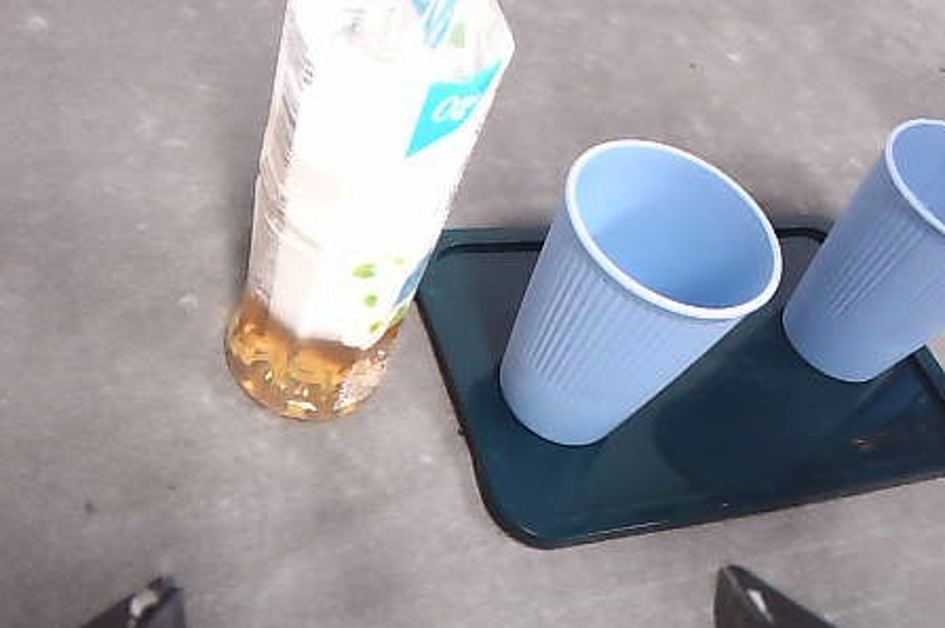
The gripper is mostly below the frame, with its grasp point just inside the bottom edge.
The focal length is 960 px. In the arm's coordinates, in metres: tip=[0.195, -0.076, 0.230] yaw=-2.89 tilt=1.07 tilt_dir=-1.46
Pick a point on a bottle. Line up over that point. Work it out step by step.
Bottle: at (397, 41)
Going straight down, the gripper lands: below the image
Offset right in the image ≈ -0.009 m
Offset up in the image ≈ 0.169 m
Image right, in the arm's axes = (cos(yaw), sin(yaw)) = (cos(-2.89), sin(-2.89)) = (-0.969, -0.249)
Image up, in the arm's axes = (-sin(yaw), cos(yaw)) = (0.249, -0.969)
Move = offset right · image right + offset up · image up = -0.009 · (-0.969, -0.249) + 0.169 · (0.249, -0.969) = (0.051, -0.162) m
New position = tip + move = (0.195, -0.076) + (0.051, -0.162) = (0.246, -0.238) m
Distance to move = √(0.051² + (-0.162)²) = 0.170 m
Already lined up (within 0.02 m)? 0.170 ≥ 0.02, so no
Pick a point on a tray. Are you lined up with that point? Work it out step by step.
Tray: at (754, 433)
Going straight down, the gripper lands: below the image
Offset right in the image ≈ 0.190 m
Offset up in the image ≈ 0.202 m
Image right, in the arm's axes = (cos(yaw), sin(yaw)) = (cos(-2.89), sin(-2.89)) = (-0.969, -0.249)
Image up, in the arm's axes = (-sin(yaw), cos(yaw)) = (0.249, -0.969)
Move = offset right · image right + offset up · image up = 0.190 · (-0.969, -0.249) + 0.202 · (0.249, -0.969) = (-0.134, -0.243) m
New position = tip + move = (0.195, -0.076) + (-0.134, -0.243) = (0.061, -0.319) m
Distance to move = √((-0.134)² + (-0.243)²) = 0.277 m
Lined up (within 0.02 m)? 0.277 ≥ 0.02, so no
